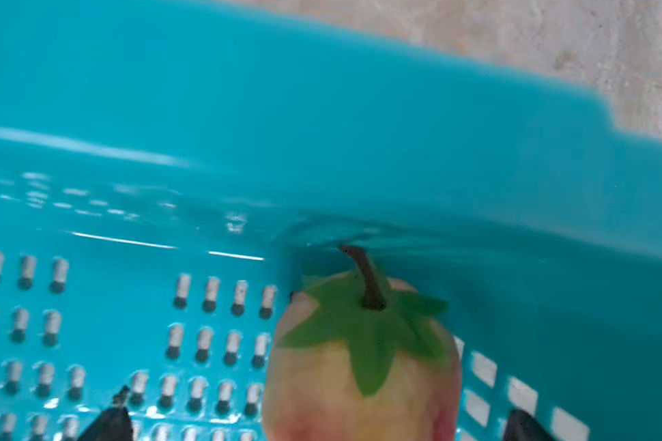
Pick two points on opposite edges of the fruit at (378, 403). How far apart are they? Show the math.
Actual size: about 4.6 cm
Edges: (264, 388), (458, 414)
Apparent size = sqrt((458 - 264)^2 + (414 - 388)^2) = 196 px
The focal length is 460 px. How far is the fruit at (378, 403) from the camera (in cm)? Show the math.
Depth = focal length * actual size / apparent size = 460 * 4.6 / 196 = 10.8 cm
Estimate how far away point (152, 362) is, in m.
0.145
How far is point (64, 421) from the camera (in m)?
0.142
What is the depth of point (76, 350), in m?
0.141
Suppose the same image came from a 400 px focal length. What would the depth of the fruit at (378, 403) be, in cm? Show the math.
Depth = focal length * actual size / apparent size = 400 * 4.6 / 196 = 9.4 cm
